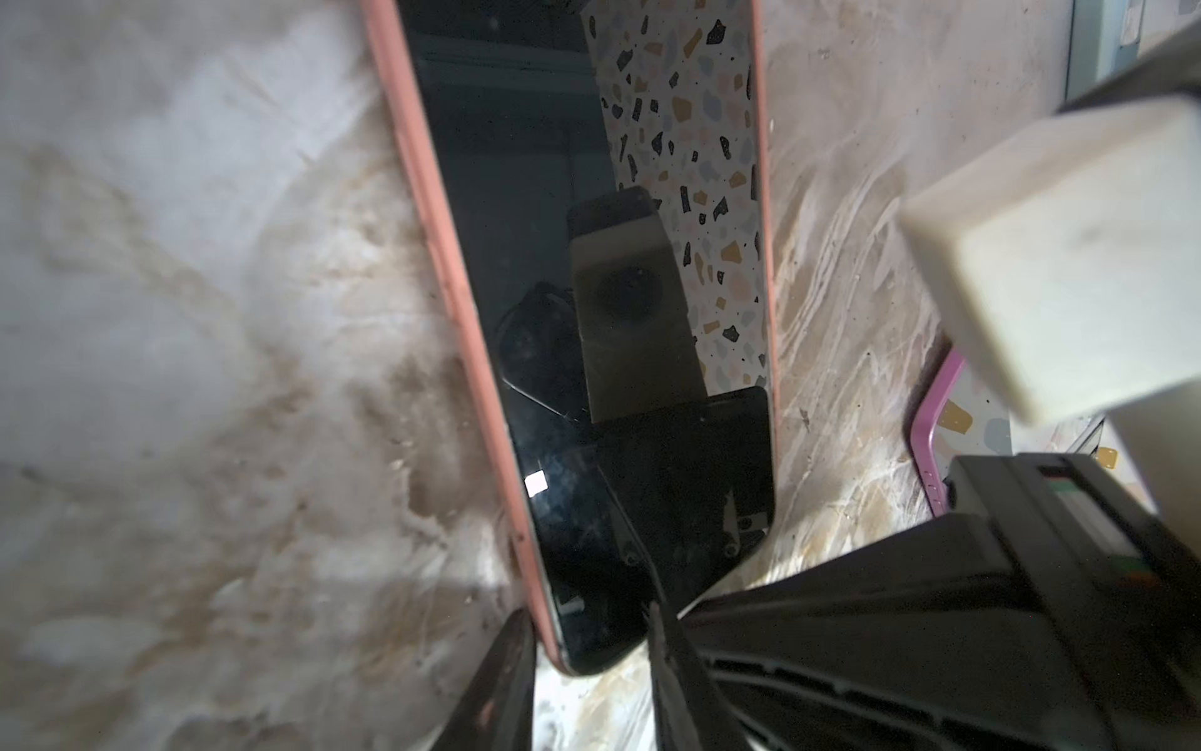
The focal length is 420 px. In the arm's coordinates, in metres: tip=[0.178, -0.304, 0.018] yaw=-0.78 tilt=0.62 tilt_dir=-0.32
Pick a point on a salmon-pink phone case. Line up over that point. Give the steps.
Salmon-pink phone case: pixel (385, 32)
Spot straight below the gripper: (588, 639)
Error right in the picture ≈ -0.031 m
Error up in the picture ≈ 0.103 m
Picture right, in the arm's axes = (cos(yaw), sin(yaw)) = (cos(-0.78), sin(-0.78)) = (0.711, -0.703)
Picture up, in the arm's axes = (-sin(yaw), cos(yaw)) = (0.703, 0.711)
Move = error right × picture right + error up × picture up = -0.031 × (0.711, -0.703) + 0.103 × (0.703, 0.711) = (0.050, 0.095) m
Target = tip + move = (0.178, -0.304) + (0.050, 0.095) = (0.228, -0.209) m
Distance to move = √(0.050² + 0.095²) = 0.107 m
Lined up already (within 0.02 m)? 0.107 ≥ 0.02, so no
